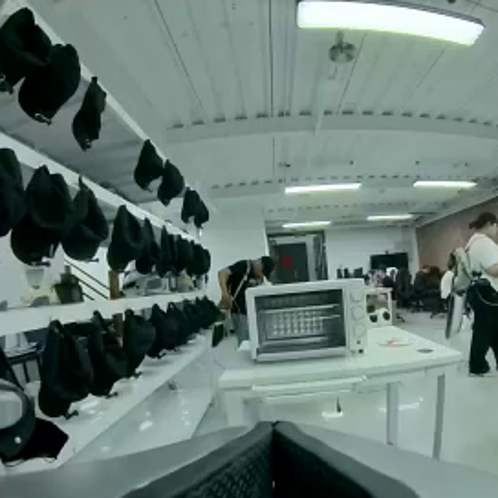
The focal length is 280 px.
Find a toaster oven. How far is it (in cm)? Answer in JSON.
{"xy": [299, 319], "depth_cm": 97.9}
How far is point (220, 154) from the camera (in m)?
3.632
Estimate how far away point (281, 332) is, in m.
0.985
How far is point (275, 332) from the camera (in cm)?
98.6
